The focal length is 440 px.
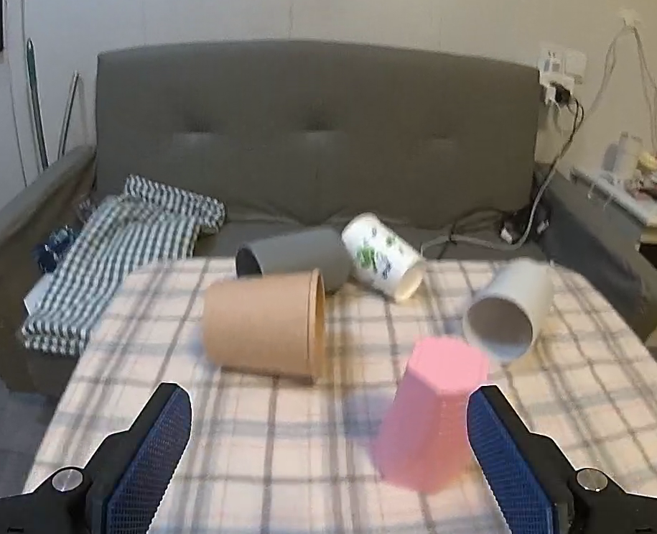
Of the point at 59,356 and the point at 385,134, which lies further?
the point at 385,134

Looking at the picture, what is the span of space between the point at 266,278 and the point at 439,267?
0.266 metres

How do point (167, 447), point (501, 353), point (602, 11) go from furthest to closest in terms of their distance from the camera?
point (602, 11), point (501, 353), point (167, 447)

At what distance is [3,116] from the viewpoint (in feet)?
3.438

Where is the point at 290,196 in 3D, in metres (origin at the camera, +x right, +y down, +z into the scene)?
(-0.093, -0.172, 1.071)

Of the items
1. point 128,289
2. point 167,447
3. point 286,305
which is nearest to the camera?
point 167,447

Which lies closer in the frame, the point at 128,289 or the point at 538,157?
the point at 128,289

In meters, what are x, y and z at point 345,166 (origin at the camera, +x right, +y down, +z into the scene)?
(0.041, -0.243, 1.052)

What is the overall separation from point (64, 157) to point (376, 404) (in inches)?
42.71

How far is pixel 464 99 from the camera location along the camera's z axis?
39.59 inches

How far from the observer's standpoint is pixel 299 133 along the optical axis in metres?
1.022

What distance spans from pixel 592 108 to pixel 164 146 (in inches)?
48.72

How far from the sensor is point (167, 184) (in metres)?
1.043

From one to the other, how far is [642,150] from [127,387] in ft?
5.157

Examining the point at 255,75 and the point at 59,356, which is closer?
the point at 59,356

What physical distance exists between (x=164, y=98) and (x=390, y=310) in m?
0.837

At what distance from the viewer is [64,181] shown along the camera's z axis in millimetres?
919

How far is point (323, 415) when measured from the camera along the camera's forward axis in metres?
0.328

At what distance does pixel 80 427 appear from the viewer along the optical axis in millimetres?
290

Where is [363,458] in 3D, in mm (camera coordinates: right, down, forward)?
(25, 136, 294)

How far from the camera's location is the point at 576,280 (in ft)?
1.737

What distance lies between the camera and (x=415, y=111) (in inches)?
39.83

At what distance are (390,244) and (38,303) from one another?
664mm
